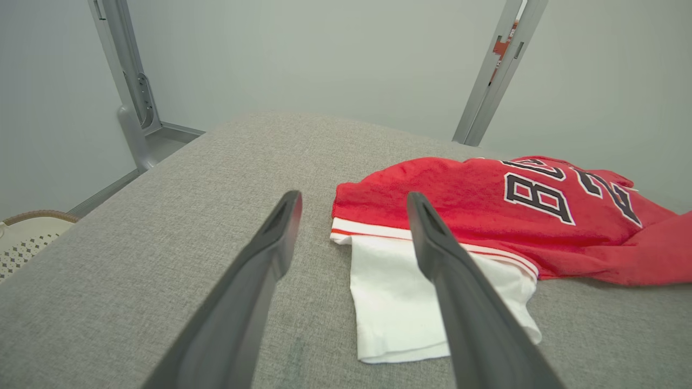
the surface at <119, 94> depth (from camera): 23 inches.
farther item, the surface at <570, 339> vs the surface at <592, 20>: The surface at <592, 20>.
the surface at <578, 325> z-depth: 7 inches.
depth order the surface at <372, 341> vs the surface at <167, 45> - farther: The surface at <167, 45>.
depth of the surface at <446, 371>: 6 inches.
